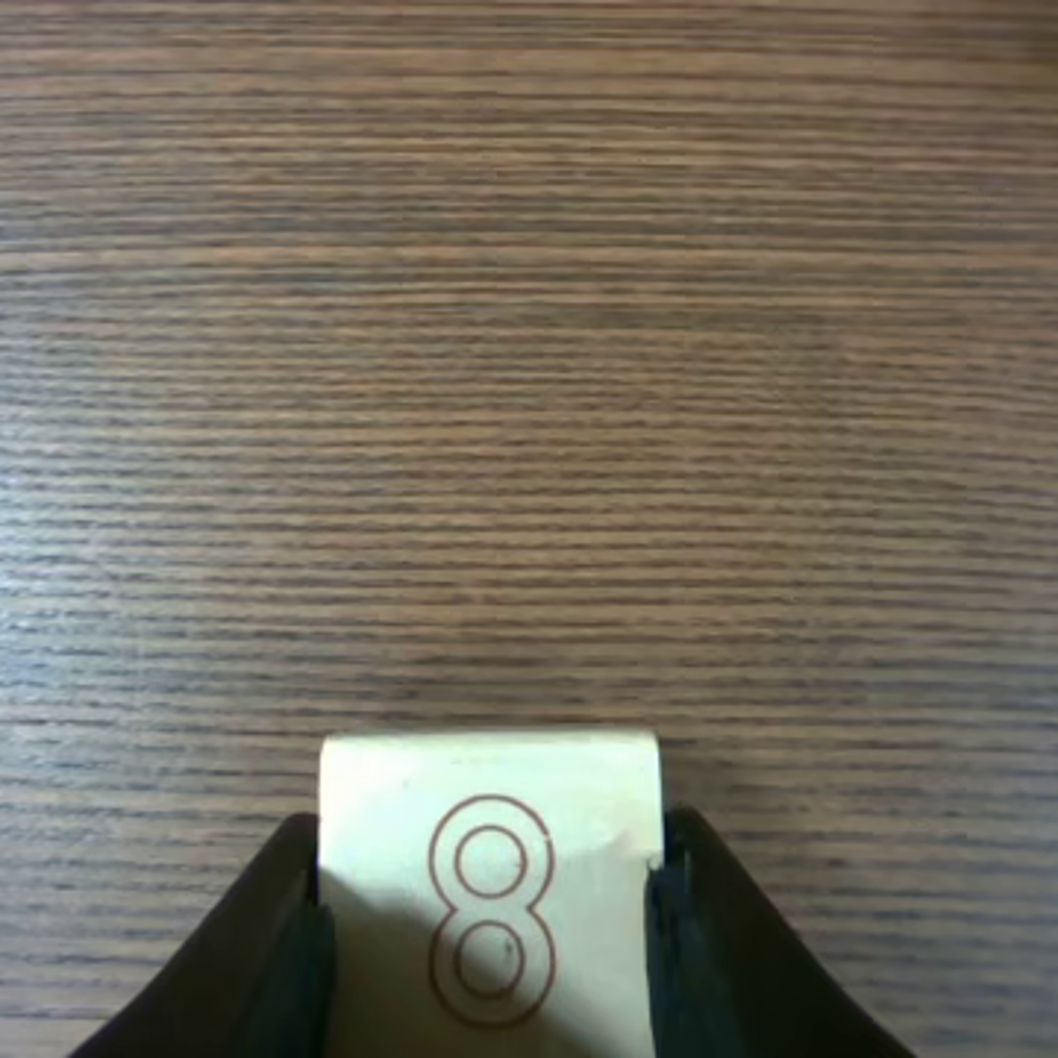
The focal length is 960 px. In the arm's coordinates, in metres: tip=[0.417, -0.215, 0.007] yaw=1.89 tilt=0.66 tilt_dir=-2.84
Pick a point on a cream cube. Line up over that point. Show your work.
Cream cube: pixel (492, 886)
Where the gripper would land: (489, 869)
Offset right in the image ≈ 0.000 m
Offset up in the image ≈ 0.000 m
Image right, in the arm's axes = (cos(yaw), sin(yaw)) = (cos(1.89), sin(1.89)) = (-0.314, 0.949)
Image up, in the arm's axes = (-sin(yaw), cos(yaw)) = (-0.949, -0.314)
Move = offset right · image right + offset up · image up = 0.000 · (-0.314, 0.949) + 0.000 · (-0.949, -0.314) = (0.000, 0.000) m
New position = tip + move = (0.417, -0.215) + (0.000, 0.000) = (0.417, -0.215) m
Distance to move = √(0.000² + 0.000²) = 0.000 m
Lined up to begin with (within 0.02 m)? 0.000 < 0.02, so yes
